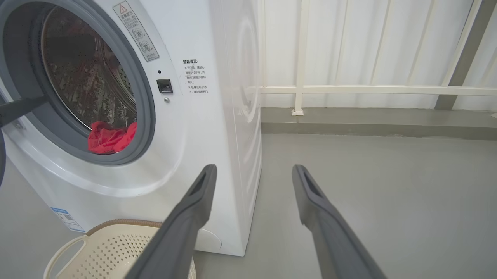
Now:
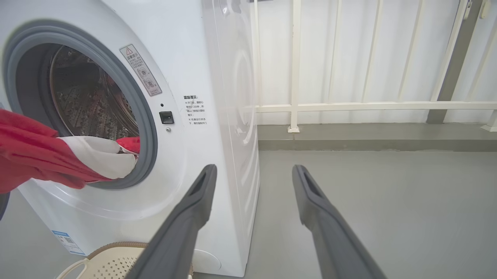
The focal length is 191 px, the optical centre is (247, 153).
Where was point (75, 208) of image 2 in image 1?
[72, 184]
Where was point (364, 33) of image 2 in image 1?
[377, 9]
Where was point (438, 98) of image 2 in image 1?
[450, 83]
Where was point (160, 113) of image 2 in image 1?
[158, 81]
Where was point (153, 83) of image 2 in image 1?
[150, 46]
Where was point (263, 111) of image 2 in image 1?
[266, 92]
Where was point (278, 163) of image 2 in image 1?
[281, 146]
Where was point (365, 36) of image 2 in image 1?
[378, 13]
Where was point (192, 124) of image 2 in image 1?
[192, 93]
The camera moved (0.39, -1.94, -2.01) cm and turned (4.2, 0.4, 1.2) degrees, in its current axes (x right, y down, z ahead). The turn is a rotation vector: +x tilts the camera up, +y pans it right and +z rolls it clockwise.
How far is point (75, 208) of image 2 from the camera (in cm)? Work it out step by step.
Same point in image 1: (72, 184)
Lens distortion: too large to triangulate
Estimated depth ≈ 46.3 cm
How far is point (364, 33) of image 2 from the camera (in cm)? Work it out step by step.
Same point in image 1: (377, 9)
Lens distortion: too large to triangulate
Estimated depth ≈ 98.7 cm
